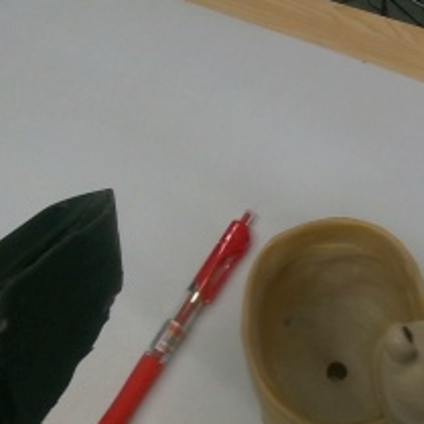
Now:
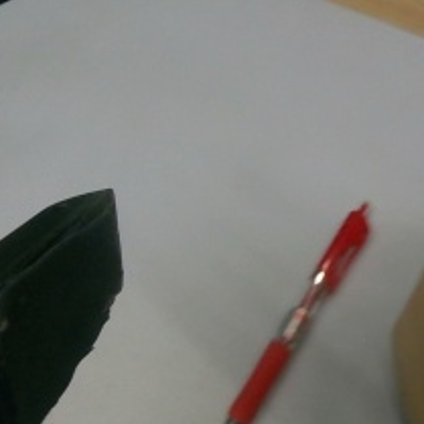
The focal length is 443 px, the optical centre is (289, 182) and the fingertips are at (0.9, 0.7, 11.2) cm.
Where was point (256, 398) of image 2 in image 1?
[126, 414]
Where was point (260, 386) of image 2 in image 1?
[127, 401]
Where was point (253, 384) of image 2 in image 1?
[124, 399]
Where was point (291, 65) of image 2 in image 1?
[192, 83]
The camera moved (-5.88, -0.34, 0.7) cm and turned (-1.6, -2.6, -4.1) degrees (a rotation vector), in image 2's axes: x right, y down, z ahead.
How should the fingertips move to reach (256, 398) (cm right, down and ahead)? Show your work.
In image 1: (126, 414)
Lens distortion: small
With the camera's turn undone = (126, 414) rotated by (1.6, 2.6, 4.1) degrees = (135, 384)
Shift in x = 135 - 256 = -121 px
Pixels from centre = 135 - 289 = -154 px
Depth = (focal length * move right - pixels from centre * move ahead) / shift = (443 * (-5.88) - (-154) * 0.7) / (-121) = (-2604.84 - (-107.8)) / (-121) = -2497.04 / (-121) = 20.6 cm
Right of the camera ~ -1.5 cm
Down from the camera ~ 10.2 cm
Offset = (right, down, depth) - fingertips = (-1.5, 10.2, 20.6) - (0.9, 0.7, 11.2) = (-2.4, 9.5, 9.4) cm
If I closed now, would that point be between the fingertips? no
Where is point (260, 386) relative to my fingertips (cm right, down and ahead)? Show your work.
In image 1: (127, 401)
Lens distortion: small
With the camera's turn undone = (127, 401) rotated by (1.6, 2.6, 4.1) degrees = (137, 371)
Shift in x = 137 - 260 = -123 px
Pixels from centre = 137 - 289 = -152 px
Depth = (focal length * move right - pixels from centre * move ahead) / shift = (443 * (-5.88) - (-152) * 0.7) / (-123) = (-2604.84 - (-106.4)) / (-123) = -2498.44 / (-123) = 20.3 cm
Right of the camera = (x - centre x) * depth / focal length = (260 - 289) * 20.3 / 443 = -1.3 cm
Down from the camera = (y - centre y) * depth / focal length = (386 - 182) * 20.3 / 443 = 9.3 cm
Offset = (right, down, depth) - fingertips = (-1.3, 9.3, 20.3) - (0.9, 0.7, 11.2) = (-2.2, 8.6, 9.1) cm
If I closed now, would that point be between the fingertips? no
